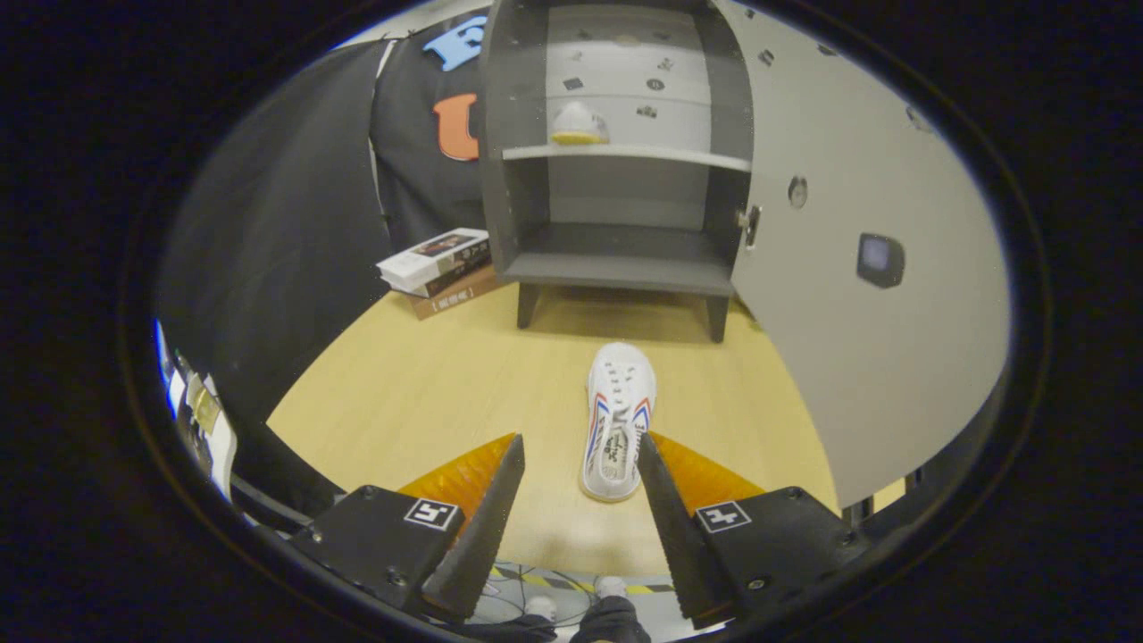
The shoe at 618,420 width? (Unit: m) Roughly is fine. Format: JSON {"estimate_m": 0.07}
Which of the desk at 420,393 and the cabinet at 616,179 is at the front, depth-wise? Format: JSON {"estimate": "desk"}
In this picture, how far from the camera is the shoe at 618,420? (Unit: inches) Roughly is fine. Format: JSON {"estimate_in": 12}
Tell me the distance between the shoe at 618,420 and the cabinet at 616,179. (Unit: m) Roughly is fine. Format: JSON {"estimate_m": 0.55}
